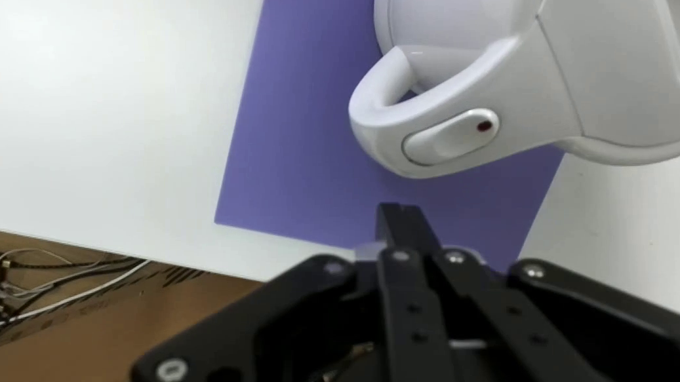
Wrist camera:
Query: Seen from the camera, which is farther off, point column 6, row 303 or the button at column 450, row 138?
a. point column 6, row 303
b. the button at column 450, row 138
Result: a
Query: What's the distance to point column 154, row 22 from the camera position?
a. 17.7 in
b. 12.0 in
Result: b
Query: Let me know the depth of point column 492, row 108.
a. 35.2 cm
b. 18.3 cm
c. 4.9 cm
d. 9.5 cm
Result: b
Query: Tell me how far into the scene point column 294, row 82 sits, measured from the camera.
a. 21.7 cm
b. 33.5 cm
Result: b
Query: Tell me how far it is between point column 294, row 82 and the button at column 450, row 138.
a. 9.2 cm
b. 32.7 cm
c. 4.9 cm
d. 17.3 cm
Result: d
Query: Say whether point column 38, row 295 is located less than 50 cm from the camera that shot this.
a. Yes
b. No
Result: b
